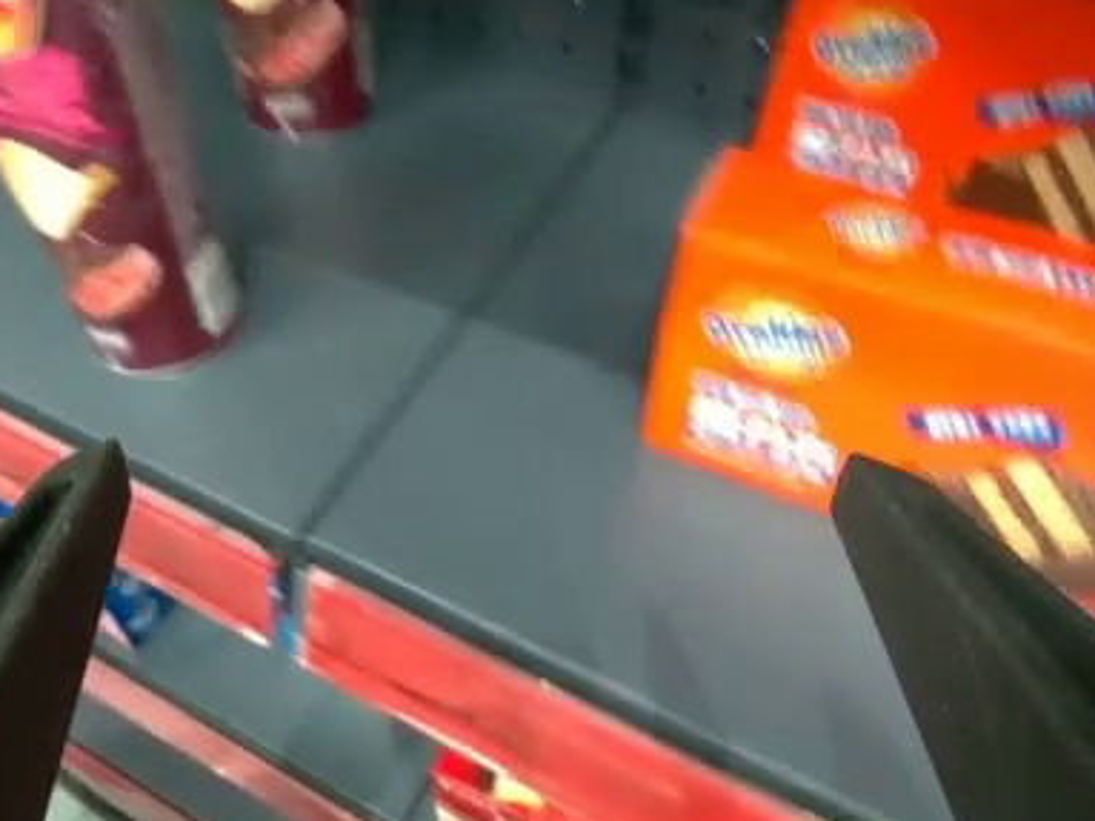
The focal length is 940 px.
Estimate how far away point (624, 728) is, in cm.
29.1
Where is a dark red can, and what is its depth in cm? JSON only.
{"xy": [55, 58], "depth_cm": 27.5}
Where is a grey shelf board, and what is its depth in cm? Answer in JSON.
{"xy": [233, 682], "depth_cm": 74.2}
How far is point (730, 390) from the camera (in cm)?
30.8
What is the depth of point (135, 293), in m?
0.342
